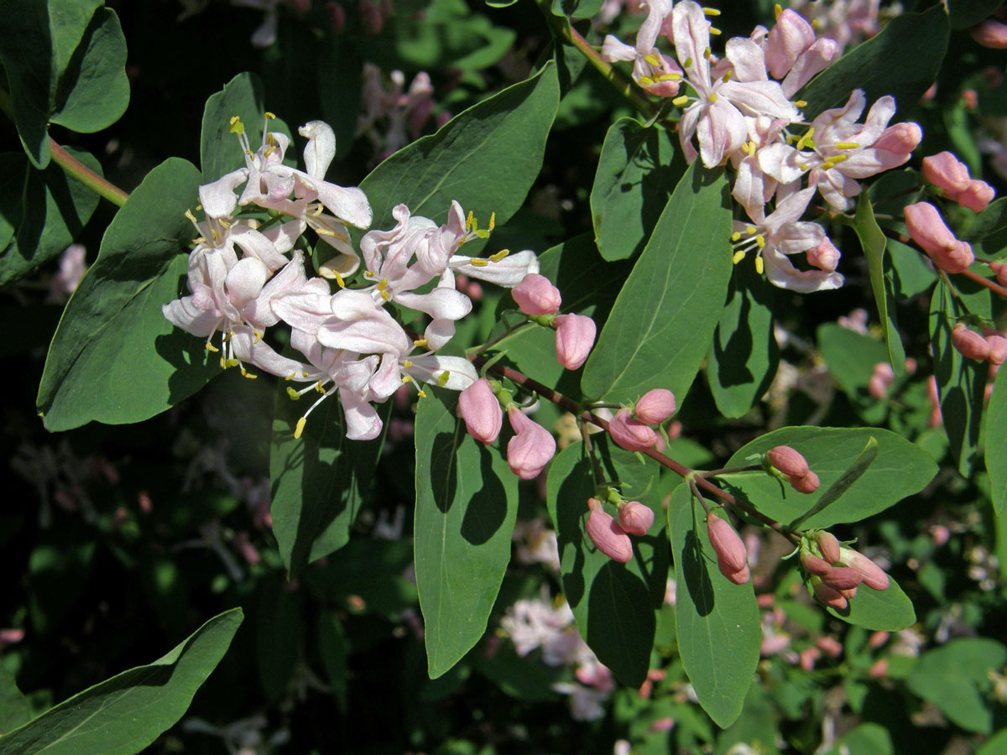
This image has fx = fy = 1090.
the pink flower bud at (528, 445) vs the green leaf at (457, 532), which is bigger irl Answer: The green leaf
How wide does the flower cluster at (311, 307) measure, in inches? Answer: About 2.2 inches
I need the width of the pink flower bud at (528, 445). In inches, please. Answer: About 0.3 inches
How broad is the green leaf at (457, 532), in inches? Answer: About 0.7 inches
